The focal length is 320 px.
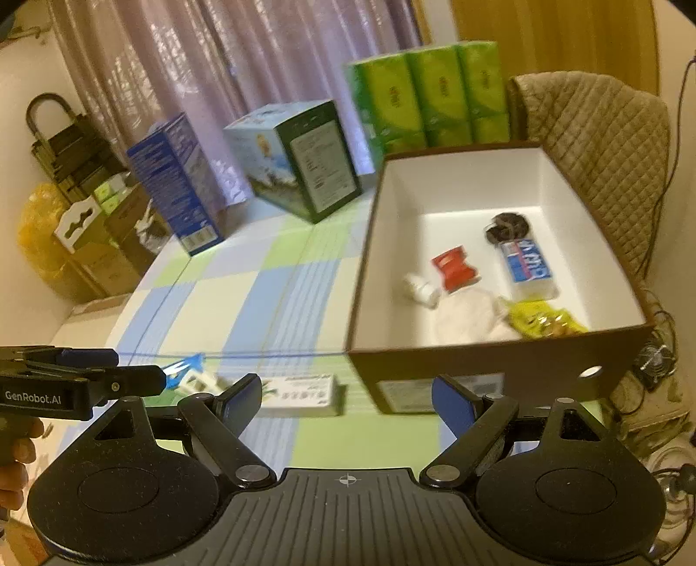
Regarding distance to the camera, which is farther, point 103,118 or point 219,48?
point 103,118

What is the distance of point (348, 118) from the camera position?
131.7 centimetres

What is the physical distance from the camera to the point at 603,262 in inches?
9.76

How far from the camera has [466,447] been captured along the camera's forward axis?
6.6 cm

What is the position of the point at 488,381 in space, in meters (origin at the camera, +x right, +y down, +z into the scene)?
(0.113, 0.063, 0.238)

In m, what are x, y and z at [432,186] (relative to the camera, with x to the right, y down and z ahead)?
(0.133, -0.181, 0.476)

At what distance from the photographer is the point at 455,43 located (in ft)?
1.248

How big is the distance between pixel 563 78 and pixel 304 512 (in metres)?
0.725

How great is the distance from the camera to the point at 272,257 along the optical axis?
56.9cm

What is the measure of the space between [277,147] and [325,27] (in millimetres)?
1044

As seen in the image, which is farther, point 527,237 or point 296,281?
point 296,281

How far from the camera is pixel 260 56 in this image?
1121mm

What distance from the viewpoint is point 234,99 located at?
1.243 metres

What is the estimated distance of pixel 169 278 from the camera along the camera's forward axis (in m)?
0.633

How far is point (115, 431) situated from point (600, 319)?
1.257 feet

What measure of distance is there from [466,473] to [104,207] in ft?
5.827

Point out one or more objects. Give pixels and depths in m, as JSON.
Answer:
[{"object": "box", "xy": [492, 383], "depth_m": 0.240}]

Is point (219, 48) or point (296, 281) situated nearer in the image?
point (296, 281)
